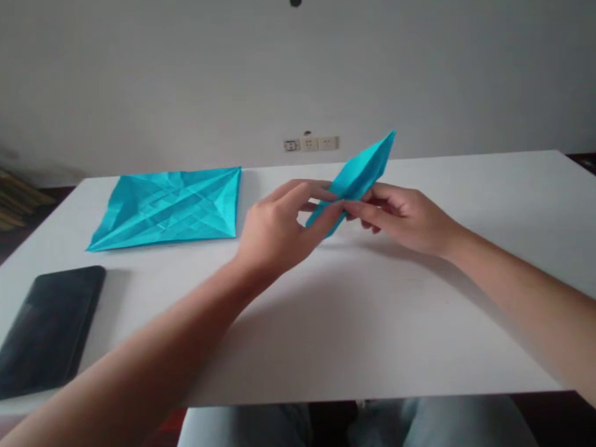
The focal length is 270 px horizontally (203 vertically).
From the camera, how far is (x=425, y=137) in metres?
1.267

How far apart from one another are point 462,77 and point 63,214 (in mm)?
1616

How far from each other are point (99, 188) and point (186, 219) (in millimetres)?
211

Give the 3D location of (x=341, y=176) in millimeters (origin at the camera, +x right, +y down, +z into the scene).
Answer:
(46, -64, 284)

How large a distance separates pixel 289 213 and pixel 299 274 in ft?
0.379

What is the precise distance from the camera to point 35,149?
1.291 meters

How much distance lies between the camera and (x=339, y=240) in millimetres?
364

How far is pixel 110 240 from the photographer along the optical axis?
1.272 ft

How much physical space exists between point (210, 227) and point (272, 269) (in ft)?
0.584

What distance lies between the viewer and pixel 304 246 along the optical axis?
266 mm

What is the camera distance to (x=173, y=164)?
1.366 meters

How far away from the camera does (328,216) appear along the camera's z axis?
27.5 cm

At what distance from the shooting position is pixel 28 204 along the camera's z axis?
1.520 m

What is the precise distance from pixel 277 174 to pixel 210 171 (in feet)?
0.399

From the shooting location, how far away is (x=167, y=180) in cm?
48.6

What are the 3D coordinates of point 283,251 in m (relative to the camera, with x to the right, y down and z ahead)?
(-0.014, 0.035, 0.254)

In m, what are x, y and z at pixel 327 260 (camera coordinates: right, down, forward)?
(0.037, 0.061, 0.333)
